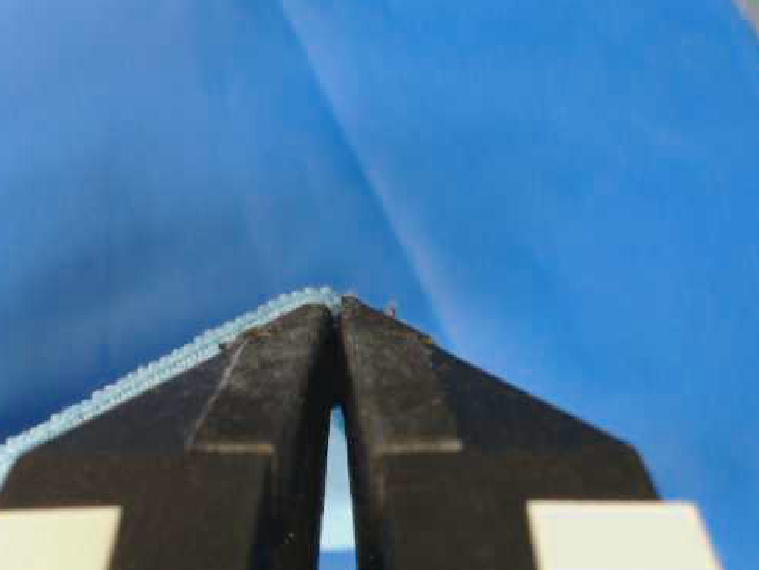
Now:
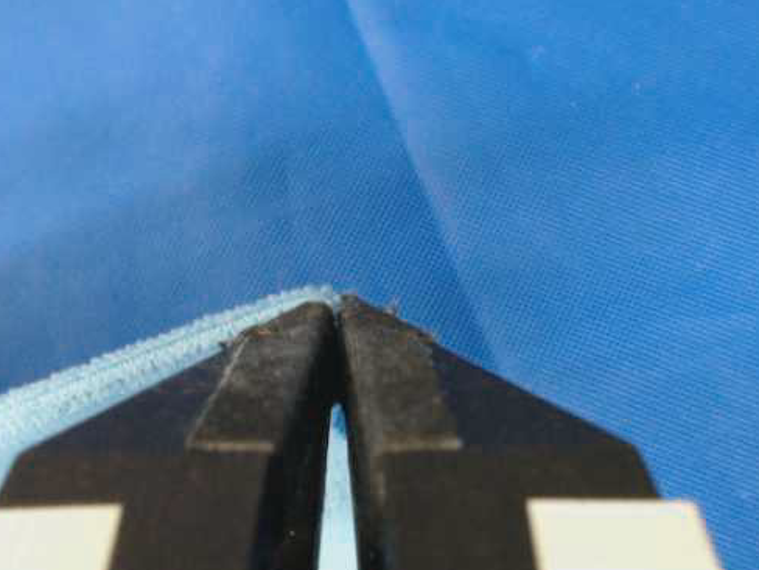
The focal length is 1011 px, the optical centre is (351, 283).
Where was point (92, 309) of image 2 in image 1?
[50, 156]
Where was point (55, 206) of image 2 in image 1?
[21, 89]
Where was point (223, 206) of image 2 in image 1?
[141, 85]
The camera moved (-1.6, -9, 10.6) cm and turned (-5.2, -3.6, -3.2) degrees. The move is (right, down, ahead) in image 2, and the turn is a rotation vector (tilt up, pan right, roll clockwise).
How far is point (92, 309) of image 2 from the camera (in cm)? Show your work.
Same point in image 1: (50, 156)
Lens distortion: small
Corrected for the turn = (50, 156) rotated by (5.2, 3.6, 3.2) degrees = (124, 49)
Shift in y = 49 - 309 = -260 px
Pixels from centre = 49 - 283 = -234 px
Depth = (focal length * move down - pixels from centre * move ahead) / shift = (1011 * (-9) - (-234) * 10.6) / (-260) = (-9099 - (-2480.4)) / (-260) = -6618.6 / (-260) = 25.5 cm
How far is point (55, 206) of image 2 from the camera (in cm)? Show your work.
Same point in image 1: (21, 89)
Lens distortion: small
Corrected for the turn = (21, 89) rotated by (5.2, 3.6, 3.2) degrees = (97, -20)
Shift in y = -20 - 206 = -226 px
Pixels from centre = -20 - 283 = -303 px
Depth = (focal length * move down - pixels from centre * move ahead) / shift = (1011 * (-9) - (-303) * 10.6) / (-226) = (-9099 - (-3211.8)) / (-226) = -5887.2 / (-226) = 26.0 cm
